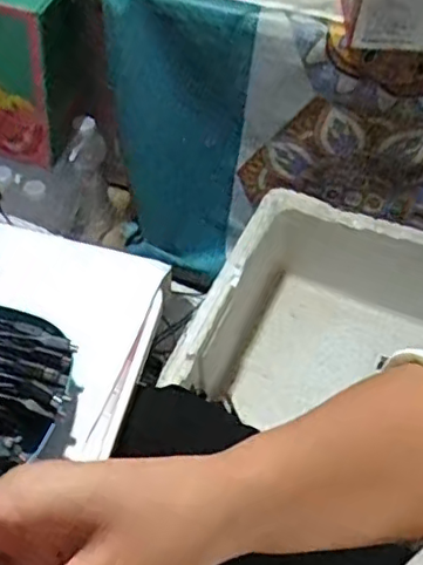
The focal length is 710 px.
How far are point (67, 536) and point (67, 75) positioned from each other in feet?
3.019

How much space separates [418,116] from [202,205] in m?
0.303

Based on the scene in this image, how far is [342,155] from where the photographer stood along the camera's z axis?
921 mm

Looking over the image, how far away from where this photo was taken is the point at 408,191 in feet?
3.095

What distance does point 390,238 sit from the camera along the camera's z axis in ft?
2.900

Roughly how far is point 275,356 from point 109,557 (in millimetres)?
716

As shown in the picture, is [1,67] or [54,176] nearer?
[1,67]

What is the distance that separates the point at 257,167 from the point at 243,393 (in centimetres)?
29.8

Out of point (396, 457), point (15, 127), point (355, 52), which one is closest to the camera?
point (396, 457)

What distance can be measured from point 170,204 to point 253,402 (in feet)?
0.983

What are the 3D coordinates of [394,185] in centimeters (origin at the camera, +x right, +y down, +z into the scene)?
(23.3, -12.0, 94.4)

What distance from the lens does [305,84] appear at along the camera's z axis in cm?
84.8

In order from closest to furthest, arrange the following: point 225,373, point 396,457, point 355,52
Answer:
point 396,457
point 355,52
point 225,373

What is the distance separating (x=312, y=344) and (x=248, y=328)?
9.3 cm

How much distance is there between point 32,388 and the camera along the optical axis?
0.445 metres

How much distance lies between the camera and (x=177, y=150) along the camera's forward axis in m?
0.952

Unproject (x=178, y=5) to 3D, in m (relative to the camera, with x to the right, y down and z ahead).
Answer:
(-0.036, -0.292, 0.802)

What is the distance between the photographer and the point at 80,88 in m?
1.072

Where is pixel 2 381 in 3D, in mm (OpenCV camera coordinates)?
(-135, 64, 446)

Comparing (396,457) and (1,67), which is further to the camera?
(1,67)

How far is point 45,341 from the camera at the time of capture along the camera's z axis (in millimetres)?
478

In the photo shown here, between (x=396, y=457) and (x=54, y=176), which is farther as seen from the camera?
(x=54, y=176)

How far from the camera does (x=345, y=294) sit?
3.202 feet
